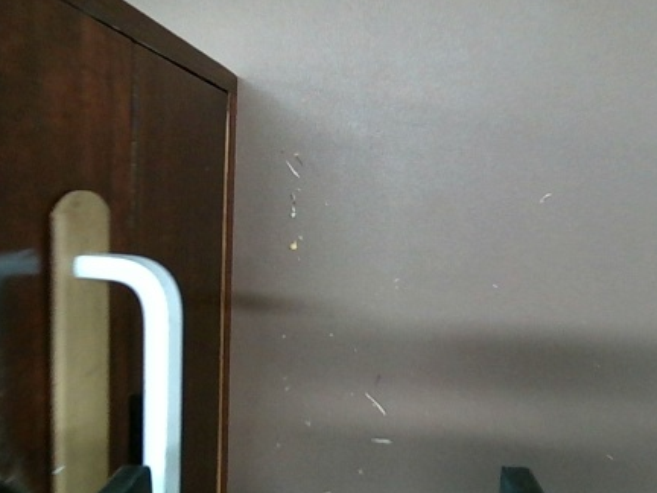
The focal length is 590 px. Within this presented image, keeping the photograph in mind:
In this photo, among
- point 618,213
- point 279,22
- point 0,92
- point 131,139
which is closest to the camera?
point 0,92

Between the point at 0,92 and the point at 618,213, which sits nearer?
the point at 0,92

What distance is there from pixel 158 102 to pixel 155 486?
0.147 meters

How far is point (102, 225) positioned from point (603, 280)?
25.2cm

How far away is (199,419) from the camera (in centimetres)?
31.0

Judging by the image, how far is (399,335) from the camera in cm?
33.3

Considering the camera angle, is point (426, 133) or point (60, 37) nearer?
point (60, 37)

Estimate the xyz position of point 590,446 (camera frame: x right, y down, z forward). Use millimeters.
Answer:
(147, 112, 318)

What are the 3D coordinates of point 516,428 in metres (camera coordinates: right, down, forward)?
(0.106, 0.103, 0.325)

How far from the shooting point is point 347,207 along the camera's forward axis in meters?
0.335

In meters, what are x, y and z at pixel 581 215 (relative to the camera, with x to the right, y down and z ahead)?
(0.137, -0.017, 0.312)

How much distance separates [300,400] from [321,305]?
0.193 ft

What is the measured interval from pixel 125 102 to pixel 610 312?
0.261m

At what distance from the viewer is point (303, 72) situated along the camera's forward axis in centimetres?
33.5

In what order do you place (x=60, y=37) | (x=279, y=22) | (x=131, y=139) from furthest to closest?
(x=279, y=22) > (x=131, y=139) > (x=60, y=37)

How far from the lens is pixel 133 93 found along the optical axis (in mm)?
222

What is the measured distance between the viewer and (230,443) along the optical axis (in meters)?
0.356

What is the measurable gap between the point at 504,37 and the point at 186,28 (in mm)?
179

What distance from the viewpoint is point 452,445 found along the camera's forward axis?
33.2 centimetres

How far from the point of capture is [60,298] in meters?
0.177

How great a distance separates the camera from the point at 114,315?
0.203 m

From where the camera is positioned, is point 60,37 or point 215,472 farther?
point 215,472

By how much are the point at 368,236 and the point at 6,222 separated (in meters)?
0.205
